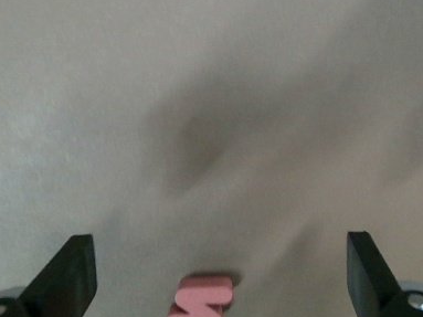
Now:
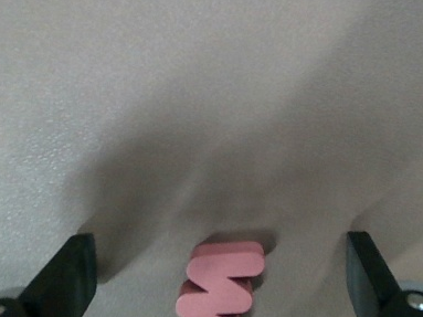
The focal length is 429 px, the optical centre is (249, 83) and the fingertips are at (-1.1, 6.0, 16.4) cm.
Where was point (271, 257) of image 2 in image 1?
[237, 290]
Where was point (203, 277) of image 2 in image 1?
[187, 303]
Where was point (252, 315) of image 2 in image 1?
out of view
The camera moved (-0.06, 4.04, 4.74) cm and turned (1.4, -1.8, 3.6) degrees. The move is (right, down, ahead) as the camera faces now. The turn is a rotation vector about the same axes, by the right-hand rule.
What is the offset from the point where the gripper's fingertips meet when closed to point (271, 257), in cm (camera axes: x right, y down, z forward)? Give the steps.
In image 1: (237, 290)
Lens distortion: small
Without the rotation = (237, 290) rotated by (-1.4, 1.8, -3.6) degrees = (264, 303)
Shift in y = 303 - 257 = 46 px
Pixels from centre = 303 - 83 = 220 px
Depth = (focal length · move down - pixels from centre · move ahead) / shift = (429 · 4.04 - 220 · 4.74) / 46 = (1733.16 - 1042.8) / 46 = 690.36 / 46 = 15.0 cm
Right of the camera = (x - centre x) · depth / focal length = (271 - 249) · 15.0 / 429 = 0.8 cm
Down from the camera = (y - centre y) · depth / focal length = (257 - 83) · 15.0 / 429 = 6.1 cm
Offset = (right, down, depth) - fingertips = (0.8, 6.1, 15.0) - (-1.1, 6.0, 16.4) = (1.9, 0.1, -1.4) cm
Between the fingers? yes
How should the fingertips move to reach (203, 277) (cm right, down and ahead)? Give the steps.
In image 1: (187, 303)
Lens distortion: small
Without the rotation = (187, 303) rotated by (-1.4, 1.8, -3.6) degrees = (214, 319)
Shift in y = 319 - 277 = 42 px
Pixels from centre = 319 - 83 = 236 px
Depth = (focal length · move down - pixels from centre · move ahead) / shift = (429 · 4.04 - 236 · 4.74) / 42 = (1733.16 - 1118.64) / 42 = 614.52 / 42 = 14.6 cm
Right of the camera = (x - centre x) · depth / focal length = (203 - 249) · 14.6 / 429 = -1.6 cm
Down from the camera = (y - centre y) · depth / focal length = (277 - 83) · 14.6 / 429 = 6.6 cm
Offset = (right, down, depth) - fingertips = (-1.6, 6.6, 14.6) - (-1.1, 6.0, 16.4) = (-0.5, 0.6, -1.8) cm
Between the fingers? yes
